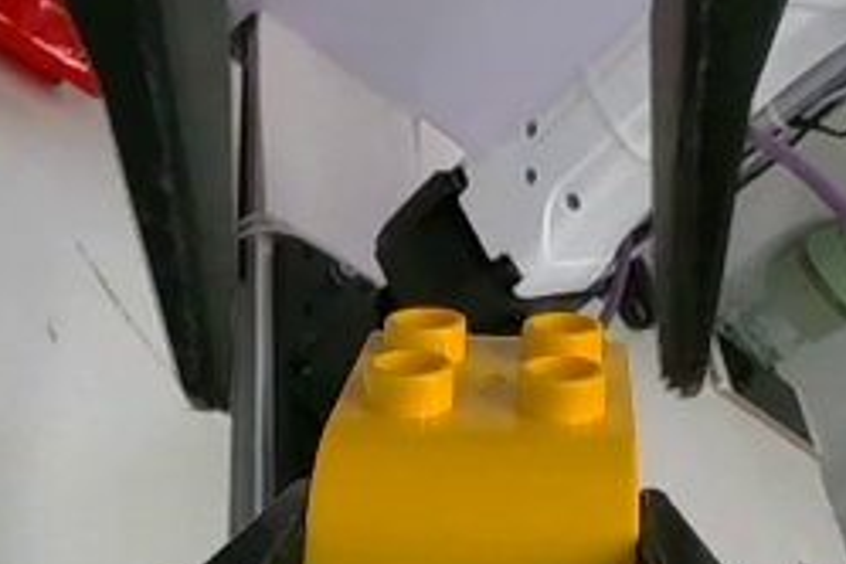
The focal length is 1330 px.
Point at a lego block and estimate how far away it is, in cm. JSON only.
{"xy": [477, 470], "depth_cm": 12.9}
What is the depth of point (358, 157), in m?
0.81
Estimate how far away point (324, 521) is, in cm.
12.7
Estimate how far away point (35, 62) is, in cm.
60.0
